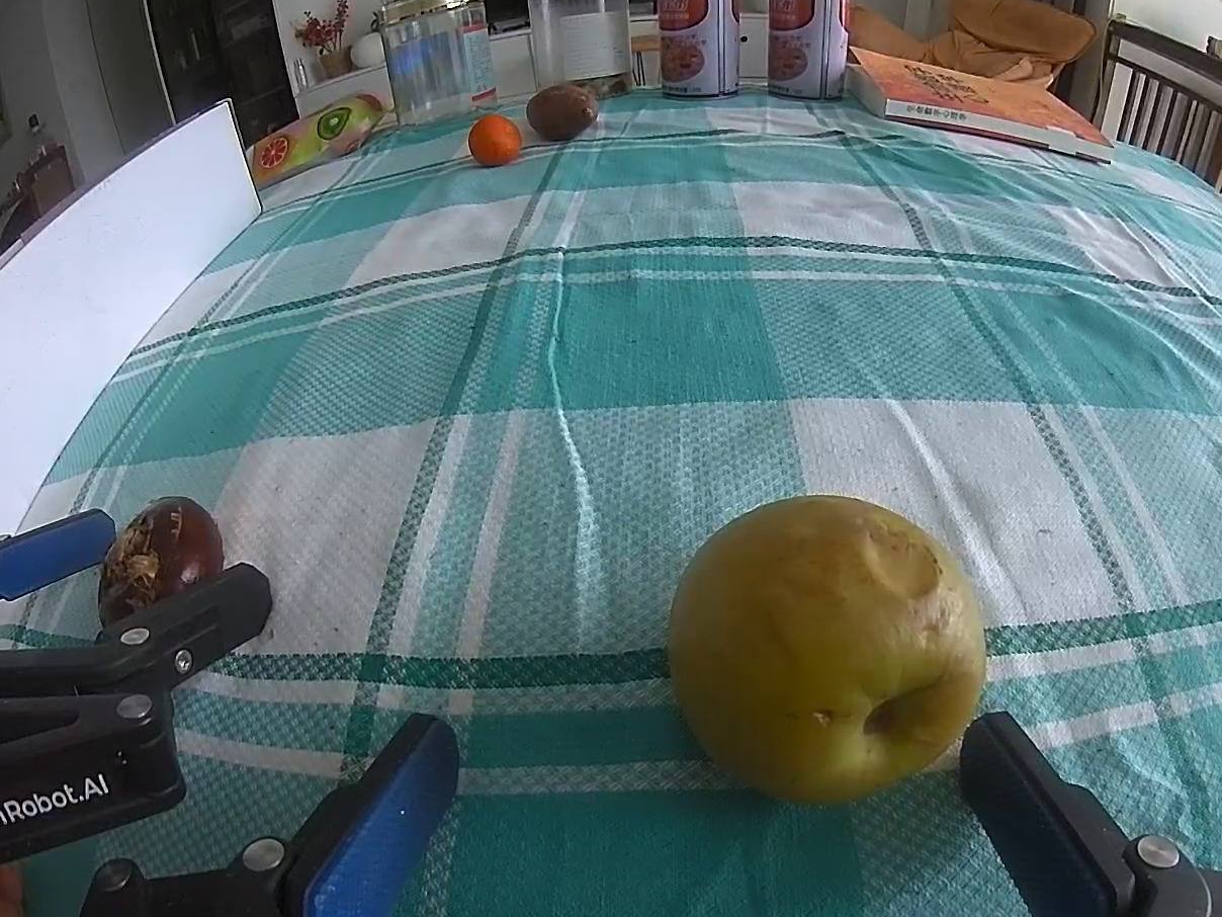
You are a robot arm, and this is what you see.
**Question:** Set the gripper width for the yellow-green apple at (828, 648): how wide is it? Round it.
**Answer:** 5 centimeters

